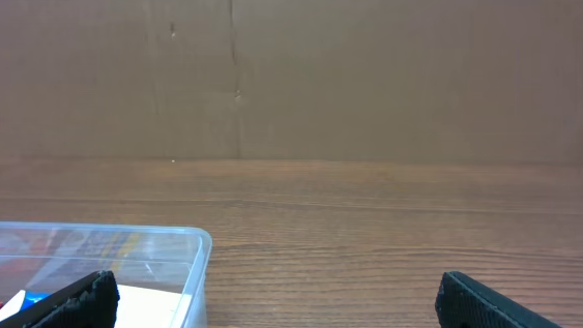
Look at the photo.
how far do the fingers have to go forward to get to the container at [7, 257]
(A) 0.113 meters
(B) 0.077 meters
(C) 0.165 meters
(C)
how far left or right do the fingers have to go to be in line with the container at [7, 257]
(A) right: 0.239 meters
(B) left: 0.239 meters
(B)
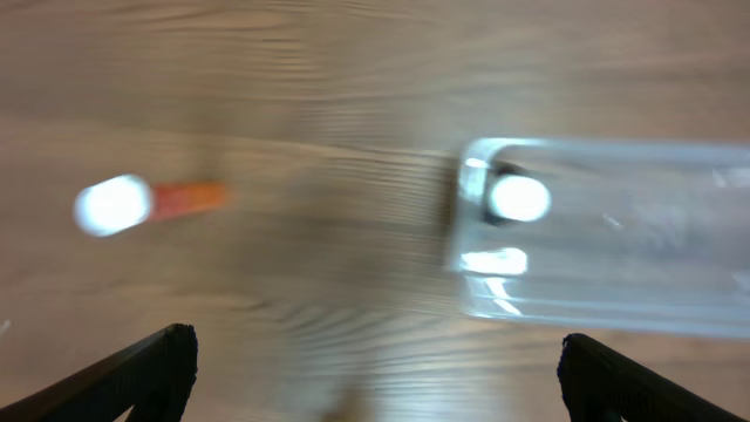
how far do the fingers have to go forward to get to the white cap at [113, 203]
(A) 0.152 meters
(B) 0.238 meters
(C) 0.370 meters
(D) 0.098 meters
(A)
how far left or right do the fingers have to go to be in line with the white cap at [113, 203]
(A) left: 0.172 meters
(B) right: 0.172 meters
(A)
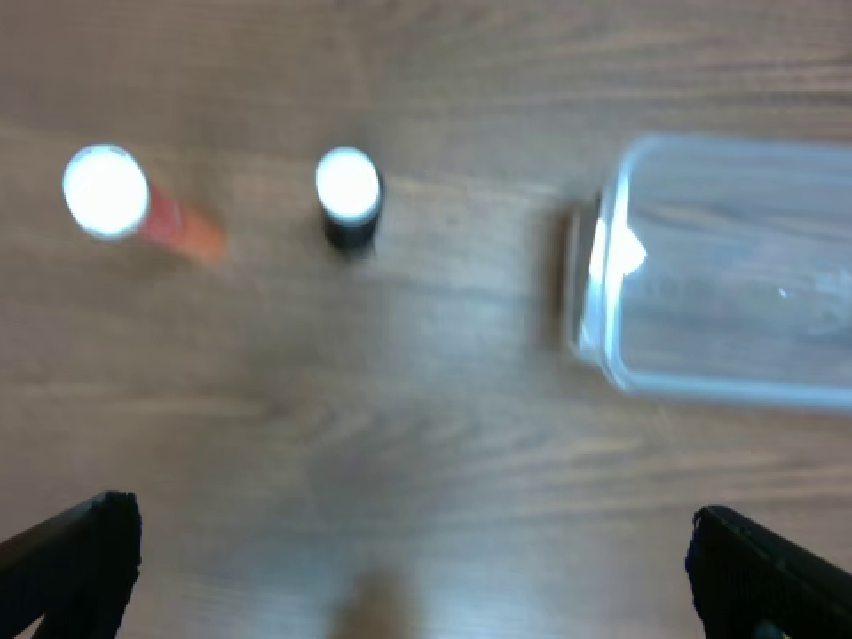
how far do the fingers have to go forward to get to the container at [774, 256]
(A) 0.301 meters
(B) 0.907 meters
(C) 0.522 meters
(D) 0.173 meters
(A)
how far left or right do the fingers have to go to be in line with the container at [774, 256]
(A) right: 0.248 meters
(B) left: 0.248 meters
(A)
